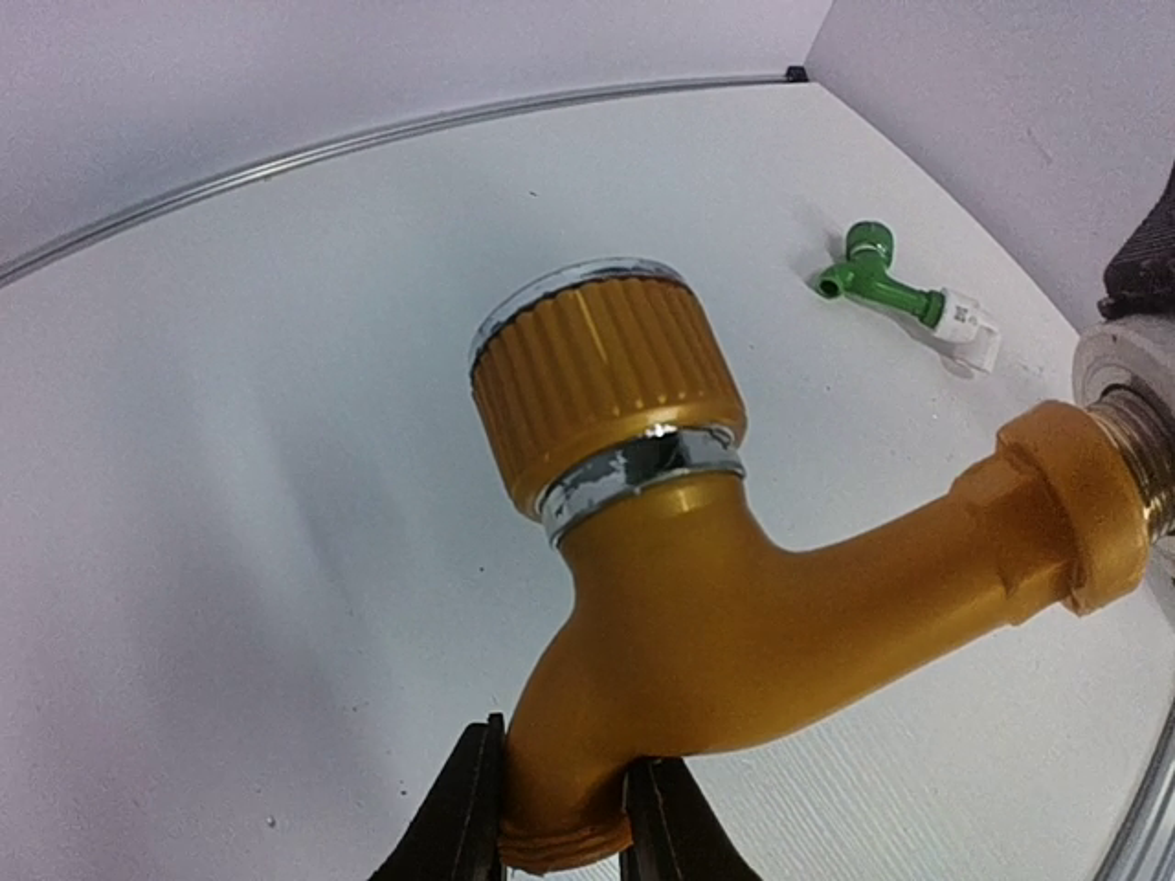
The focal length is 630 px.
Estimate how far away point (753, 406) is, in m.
0.353
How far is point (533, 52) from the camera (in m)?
0.476
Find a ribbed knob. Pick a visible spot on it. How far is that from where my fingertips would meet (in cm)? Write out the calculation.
Where the fingertips would meet: at (574, 745), depth ≈ 9.4 cm
Ribbed knob: at (601, 356), depth ≈ 8.0 cm
Forward = object depth − fingertip depth = 8.0 − 9.4 = -1.4 cm
Right of the fingertips ≈ 0.3 cm
Down from the fingertips ≈ -6.1 cm
Straight-line distance = √(forward² + right² + down²) = √((-1.4)² + 0.3² + (-6.1)²) = 6.3 cm
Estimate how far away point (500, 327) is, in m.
0.086
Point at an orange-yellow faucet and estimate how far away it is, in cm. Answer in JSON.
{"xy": [707, 641], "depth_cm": 7.1}
